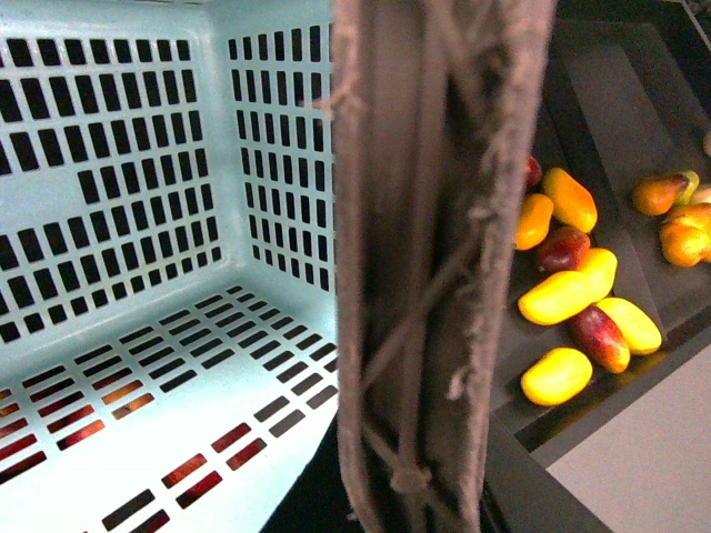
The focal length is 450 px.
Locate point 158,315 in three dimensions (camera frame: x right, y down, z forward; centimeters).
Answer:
(-15.0, 3.3, 33.7)

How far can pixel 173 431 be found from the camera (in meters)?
0.26

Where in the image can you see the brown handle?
[432,265]

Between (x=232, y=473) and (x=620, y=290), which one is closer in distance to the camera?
(x=232, y=473)

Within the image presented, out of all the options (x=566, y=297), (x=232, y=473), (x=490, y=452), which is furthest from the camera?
(x=566, y=297)

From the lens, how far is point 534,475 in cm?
6.2

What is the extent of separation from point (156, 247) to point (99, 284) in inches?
1.81

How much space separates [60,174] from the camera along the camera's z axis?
26.8 cm

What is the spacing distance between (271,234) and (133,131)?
0.12 meters

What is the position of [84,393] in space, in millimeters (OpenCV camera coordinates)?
(-170, 76, 276)

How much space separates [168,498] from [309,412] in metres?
0.09

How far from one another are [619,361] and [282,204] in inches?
21.88

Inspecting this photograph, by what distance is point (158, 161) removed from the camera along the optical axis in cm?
30.5

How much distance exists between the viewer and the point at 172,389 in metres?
0.28

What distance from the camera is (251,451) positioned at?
24.9cm

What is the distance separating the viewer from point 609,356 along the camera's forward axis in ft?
2.06

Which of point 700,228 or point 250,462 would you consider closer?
point 250,462

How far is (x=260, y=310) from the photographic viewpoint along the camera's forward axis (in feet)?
1.11
